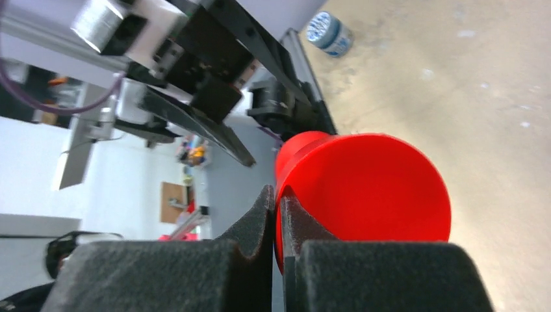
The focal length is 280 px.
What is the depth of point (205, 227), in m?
0.864
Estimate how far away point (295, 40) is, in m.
0.710
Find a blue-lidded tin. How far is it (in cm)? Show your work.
Location: (327, 32)
Edges: (310, 21), (349, 48)
Span in pixels = √((349 - 310)² + (48 - 21)²) = 47 px
Actual span ≈ 9.4 cm
Distance from the camera = focal length · actual span / span in pixels = 280 · 9.4 / 47 = 56.0 cm
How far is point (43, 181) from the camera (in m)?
2.168
